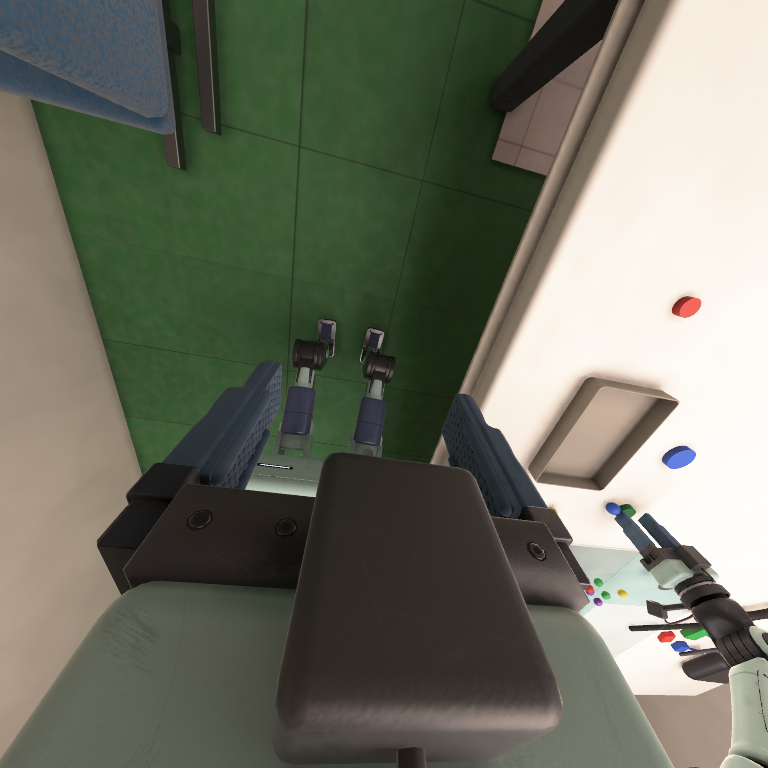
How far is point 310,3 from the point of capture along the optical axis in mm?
727

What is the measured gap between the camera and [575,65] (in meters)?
0.793

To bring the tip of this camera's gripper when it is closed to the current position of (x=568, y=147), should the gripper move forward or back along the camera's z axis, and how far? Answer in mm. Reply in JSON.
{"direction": "forward", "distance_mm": 199}

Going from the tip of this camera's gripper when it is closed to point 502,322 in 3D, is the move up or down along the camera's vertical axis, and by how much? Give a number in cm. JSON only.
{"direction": "up", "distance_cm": 11.2}

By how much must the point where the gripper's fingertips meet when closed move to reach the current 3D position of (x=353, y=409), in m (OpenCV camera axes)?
(-0.141, 0.117, 1.217)

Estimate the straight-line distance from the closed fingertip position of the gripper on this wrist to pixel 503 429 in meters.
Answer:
0.426

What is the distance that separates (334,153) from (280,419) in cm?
109.7

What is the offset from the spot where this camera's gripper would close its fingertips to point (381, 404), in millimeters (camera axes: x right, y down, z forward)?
(2, 46, 586)

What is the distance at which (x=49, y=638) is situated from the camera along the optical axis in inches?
45.18

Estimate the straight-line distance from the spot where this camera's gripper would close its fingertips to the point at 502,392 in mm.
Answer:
375

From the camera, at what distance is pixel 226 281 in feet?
3.474

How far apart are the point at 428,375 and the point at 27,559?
1659 millimetres

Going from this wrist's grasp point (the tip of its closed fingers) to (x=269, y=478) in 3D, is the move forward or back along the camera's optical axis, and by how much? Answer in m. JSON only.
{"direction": "forward", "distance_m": 0.339}

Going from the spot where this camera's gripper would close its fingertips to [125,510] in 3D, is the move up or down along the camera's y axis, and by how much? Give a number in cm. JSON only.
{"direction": "down", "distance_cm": 2.2}

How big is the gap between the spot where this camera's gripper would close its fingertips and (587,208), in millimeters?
385

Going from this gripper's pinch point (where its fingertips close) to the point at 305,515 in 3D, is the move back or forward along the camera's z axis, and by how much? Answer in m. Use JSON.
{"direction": "back", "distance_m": 0.093}

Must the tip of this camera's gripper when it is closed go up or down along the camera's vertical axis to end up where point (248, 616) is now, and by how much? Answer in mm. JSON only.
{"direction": "down", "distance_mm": 30}

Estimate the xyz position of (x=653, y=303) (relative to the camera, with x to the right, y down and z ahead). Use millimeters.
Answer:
(388, -116, 402)

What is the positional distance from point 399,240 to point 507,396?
0.777m

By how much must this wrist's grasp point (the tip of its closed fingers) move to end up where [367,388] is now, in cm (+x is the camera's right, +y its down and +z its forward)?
(-3.7, 0.4, 62.3)
